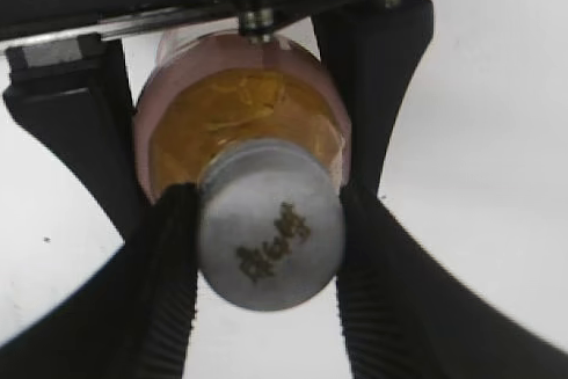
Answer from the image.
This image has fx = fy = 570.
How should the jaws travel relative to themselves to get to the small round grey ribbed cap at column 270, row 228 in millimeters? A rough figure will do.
0 to the left, 11 up and 15 back
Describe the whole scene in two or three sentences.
A black gripper holds a rounded container with a grey round top bearing gold-brown markings. Behind the top, the container looks amber, with a pinkish outer edge. The background is a plain, pale surface with a few tiny dark specks.
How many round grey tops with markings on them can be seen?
There is one.
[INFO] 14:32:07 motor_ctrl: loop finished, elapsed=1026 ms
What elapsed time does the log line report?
1026 ms
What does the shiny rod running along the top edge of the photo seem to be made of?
Metal
